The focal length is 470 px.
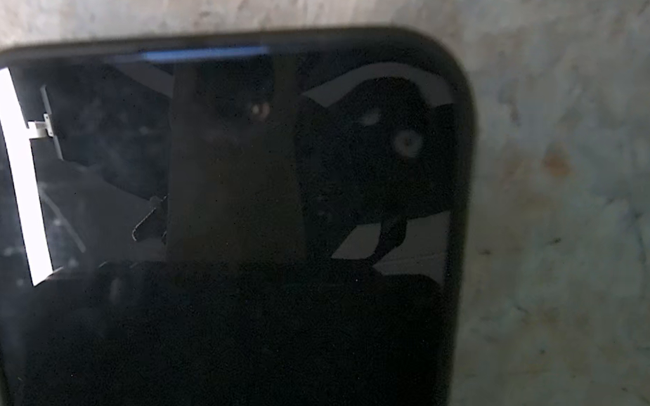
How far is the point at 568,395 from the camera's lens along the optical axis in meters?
0.10

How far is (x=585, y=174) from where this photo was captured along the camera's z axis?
0.09 metres

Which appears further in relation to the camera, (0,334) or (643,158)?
(643,158)

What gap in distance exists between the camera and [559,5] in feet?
0.27

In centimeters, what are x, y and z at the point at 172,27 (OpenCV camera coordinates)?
(-2.3, -2.5, 7.1)

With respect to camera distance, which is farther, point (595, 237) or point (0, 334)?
point (595, 237)

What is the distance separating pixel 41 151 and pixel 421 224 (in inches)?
2.36

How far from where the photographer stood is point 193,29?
0.236 feet

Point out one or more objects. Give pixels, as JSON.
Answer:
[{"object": "phone", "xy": [204, 258]}]

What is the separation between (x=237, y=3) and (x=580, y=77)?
0.179 feet

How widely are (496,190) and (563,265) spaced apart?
0.02 metres

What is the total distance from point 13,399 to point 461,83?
0.09 m

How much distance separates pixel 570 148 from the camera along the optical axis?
0.09 metres

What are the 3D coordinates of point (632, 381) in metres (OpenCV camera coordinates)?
(0.056, 0.032, 0.101)

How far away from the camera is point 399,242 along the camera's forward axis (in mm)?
80

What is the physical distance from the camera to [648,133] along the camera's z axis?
3.56 inches

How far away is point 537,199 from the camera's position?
0.09 metres
